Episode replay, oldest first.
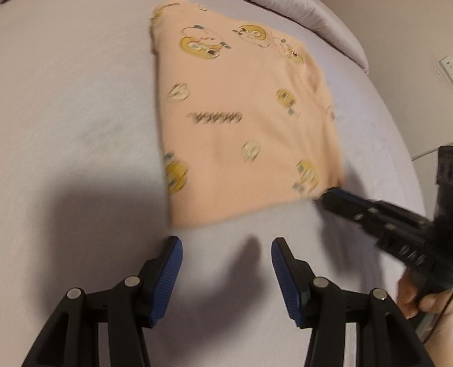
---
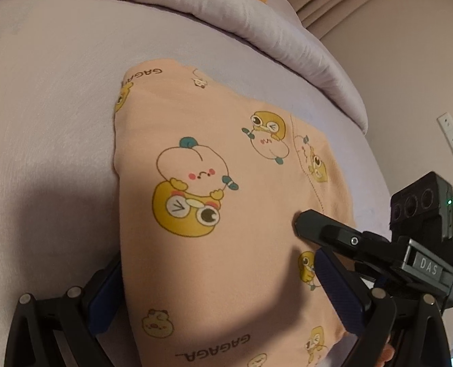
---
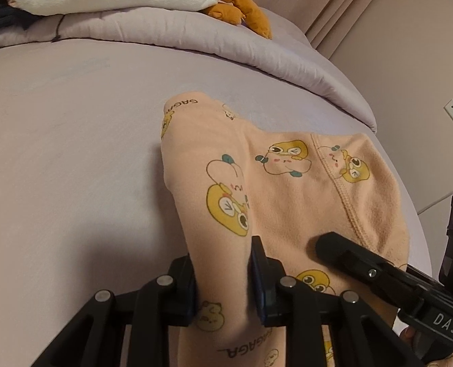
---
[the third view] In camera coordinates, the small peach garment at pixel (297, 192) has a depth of 13.3 cm.
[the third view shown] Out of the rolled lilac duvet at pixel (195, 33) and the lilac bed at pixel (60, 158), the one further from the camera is the rolled lilac duvet.
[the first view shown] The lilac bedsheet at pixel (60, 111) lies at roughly 9.4 cm from the camera.
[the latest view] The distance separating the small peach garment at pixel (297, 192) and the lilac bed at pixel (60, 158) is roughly 19.8 cm.
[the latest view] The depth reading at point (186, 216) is 8.6 cm.
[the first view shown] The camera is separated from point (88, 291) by 7.6 cm.
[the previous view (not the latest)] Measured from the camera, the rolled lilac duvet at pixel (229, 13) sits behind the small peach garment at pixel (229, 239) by 13.5 cm.
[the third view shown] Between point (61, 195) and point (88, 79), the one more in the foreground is point (61, 195).
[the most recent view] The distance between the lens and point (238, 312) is 7.1 cm.
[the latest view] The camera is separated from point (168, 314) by 6.0 cm.
